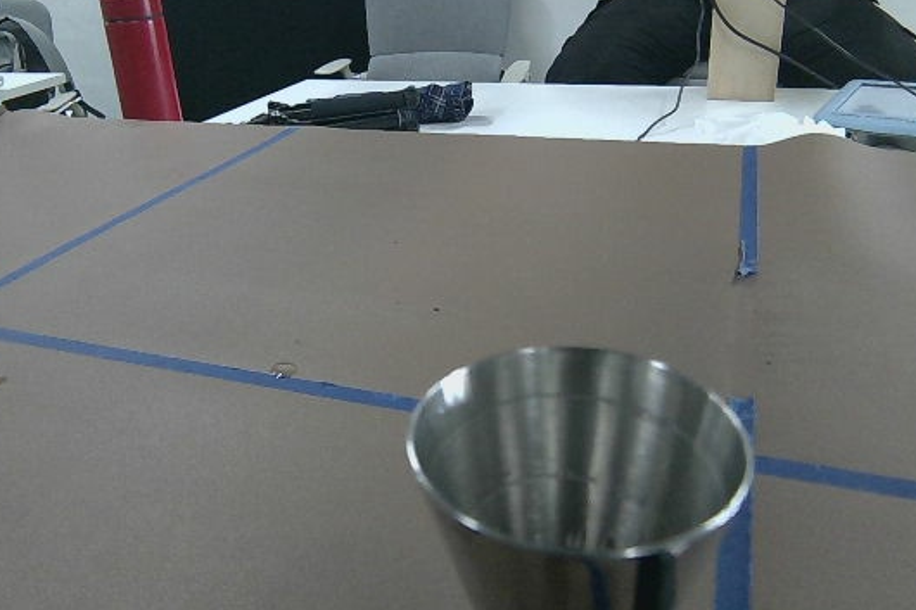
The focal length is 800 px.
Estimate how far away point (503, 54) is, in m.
2.338
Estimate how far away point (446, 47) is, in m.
2.356
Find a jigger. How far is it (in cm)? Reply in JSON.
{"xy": [579, 470], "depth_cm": 13.9}
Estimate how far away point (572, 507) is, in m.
0.140
